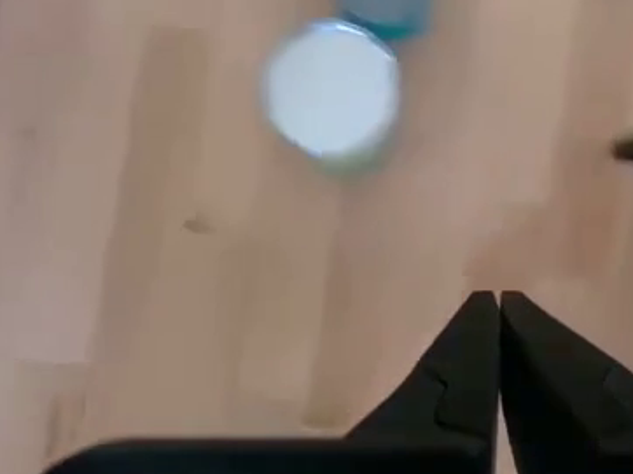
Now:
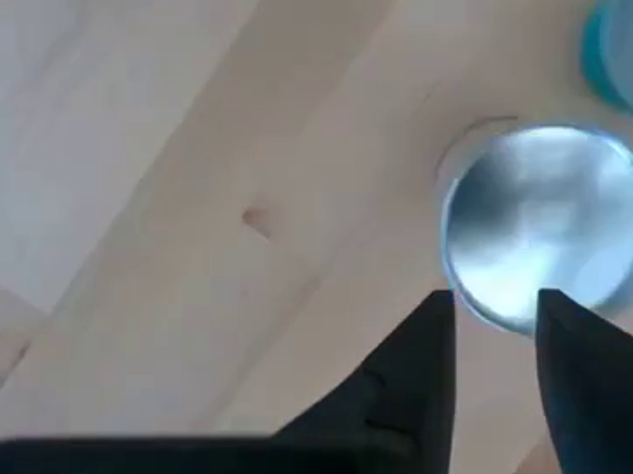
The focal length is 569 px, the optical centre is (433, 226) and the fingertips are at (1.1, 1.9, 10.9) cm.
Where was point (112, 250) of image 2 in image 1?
[110, 295]
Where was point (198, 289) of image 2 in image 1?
[180, 293]
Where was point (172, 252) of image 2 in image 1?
[151, 276]
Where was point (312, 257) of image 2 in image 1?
[245, 232]
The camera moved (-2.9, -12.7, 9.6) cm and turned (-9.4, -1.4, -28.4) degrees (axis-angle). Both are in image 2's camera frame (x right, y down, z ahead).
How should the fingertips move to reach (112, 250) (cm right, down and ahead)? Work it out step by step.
In image 1: (110, 295)
Lens distortion: small
With the camera's turn undone = (110, 295) rotated by (9.4, 1.4, 28.4) degrees = (151, 46)
Disparity in y = 46 − 250 = -204 px
Pixels from centre = 46 − 226 = -180 px
Depth = (focal length × move down − pixels from centre × move ahead) / disparity = (569 × (-12.7) − (-180) × 9.6) / (-204) = (-7226.3 − (-1728)) / (-204) = -5498.3 / (-204) = 27.0 cm
Right of the camera = (x − centre x) × depth / focal length = (112 − 433) × 27.0 / 569 = -15.2 cm
Down from the camera = (y − centre y) × depth / focal length = (250 − 226) × 27.0 / 569 = 1.1 cm
From the fingertips = (right, down, depth) − fingertips = (-15.2, 1.1, 27.0) − (1.1, 1.9, 10.9) = (-16.3, -0.8, 16.1) cm
Between the fingers? no
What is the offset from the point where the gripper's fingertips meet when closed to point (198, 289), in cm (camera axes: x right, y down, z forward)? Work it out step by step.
In image 1: (180, 293)
Lens distortion: small
With the camera's turn undone = (180, 293) rotated by (9.4, 1.4, 28.4) degrees = (214, 78)
Disparity in y = 78 − 289 = -211 px
Pixels from centre = 78 − 226 = -148 px
Depth = (focal length × move down − pixels from centre × move ahead) / disparity = (569 × (-12.7) − (-148) × 9.6) / (-211) = (-7226.3 − (-1420.8)) / (-211) = -5805.5 / (-211) = 27.5 cm
Right of the camera = (x − centre x) × depth / focal length = (198 − 433) × 27.5 / 569 = -11.4 cm
Down from the camera = (y − centre y) × depth / focal length = (289 − 226) × 27.5 / 569 = 3.0 cm
From the fingertips = (right, down, depth) − fingertips = (-11.4, 3.0, 27.5) − (1.1, 1.9, 10.9) = (-12.5, 1.1, 16.6) cm
Between the fingers? no
